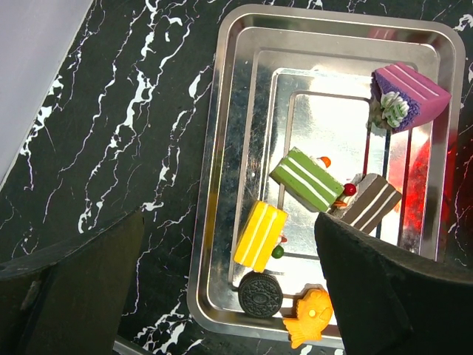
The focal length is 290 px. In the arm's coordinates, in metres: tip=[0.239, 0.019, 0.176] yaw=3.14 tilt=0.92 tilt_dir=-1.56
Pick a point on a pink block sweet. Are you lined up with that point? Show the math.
Pink block sweet: at (412, 100)
Where the gripper would land if it went straight down: (233, 204)
Gap right in the picture ≈ 0.167 m
Gap up in the picture ≈ 0.098 m
Picture right, in the arm's axes = (cos(yaw), sin(yaw)) = (cos(3.14), sin(3.14)) = (-1.000, 0.002)
Picture up, in the arm's axes = (-sin(yaw), cos(yaw)) = (-0.002, -1.000)
Move = gap right * picture right + gap up * picture up = 0.167 * (-1.000, 0.002) + 0.098 * (-0.002, -1.000) = (-0.167, -0.098) m
New position = tip + move = (0.239, 0.019) + (-0.167, -0.098) = (0.072, -0.079) m
Length of the move = sqrt((-0.167)^2 + (-0.098)^2) = 0.194 m
Lined up (within 0.02 m)? 0.194 >= 0.02, so no
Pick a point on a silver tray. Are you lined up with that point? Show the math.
Silver tray: at (294, 68)
Where the gripper would land if it went straight down: (233, 204)
Gap right in the picture ≈ 0.067 m
Gap up in the picture ≈ 0.147 m
Picture right, in the arm's axes = (cos(yaw), sin(yaw)) = (cos(3.14), sin(3.14)) = (-1.000, 0.002)
Picture up, in the arm's axes = (-sin(yaw), cos(yaw)) = (-0.002, -1.000)
Move = gap right * picture right + gap up * picture up = 0.067 * (-1.000, 0.002) + 0.147 * (-0.002, -1.000) = (-0.067, -0.147) m
New position = tip + move = (0.239, 0.019) + (-0.067, -0.147) = (0.172, -0.128) m
Length of the move = sqrt((-0.067)^2 + (-0.147)^2) = 0.162 m
Lined up (within 0.02 m)? 0.162 >= 0.02, so no
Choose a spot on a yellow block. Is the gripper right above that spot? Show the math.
Yellow block: at (267, 220)
Where the gripper would land if it went straight down: (233, 204)
Gap right in the picture ≈ 0.033 m
Gap up in the picture ≈ -0.014 m
Picture right, in the arm's axes = (cos(yaw), sin(yaw)) = (cos(3.14), sin(3.14)) = (-1.000, 0.002)
Picture up, in the arm's axes = (-sin(yaw), cos(yaw)) = (-0.002, -1.000)
Move = gap right * picture right + gap up * picture up = 0.033 * (-1.000, 0.002) + (-0.014) * (-0.002, -1.000) = (-0.033, 0.014) m
New position = tip + move = (0.239, 0.019) + (-0.033, 0.014) = (0.206, 0.033) m
Length of the move = sqrt((-0.033)^2 + 0.014^2) = 0.036 m
Lined up (within 0.02 m)? 0.036 >= 0.02, so no
